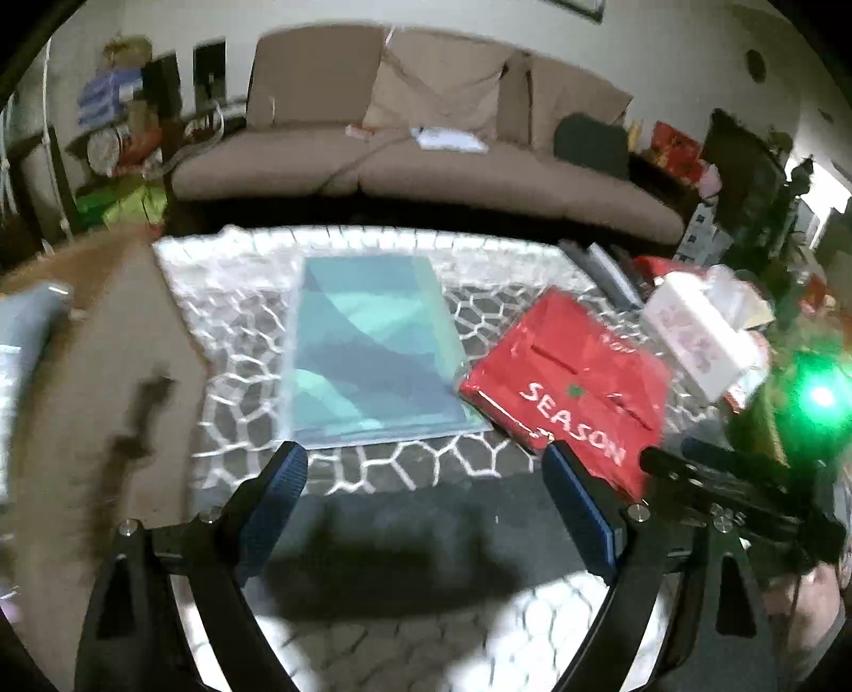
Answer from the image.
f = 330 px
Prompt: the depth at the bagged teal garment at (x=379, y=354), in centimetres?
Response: 28.9 cm

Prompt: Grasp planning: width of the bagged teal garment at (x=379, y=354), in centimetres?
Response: 15.3 cm

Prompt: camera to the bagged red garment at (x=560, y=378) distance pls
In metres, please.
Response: 0.291 m

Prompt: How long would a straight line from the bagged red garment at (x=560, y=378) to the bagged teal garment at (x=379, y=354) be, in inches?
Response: 6.6 in

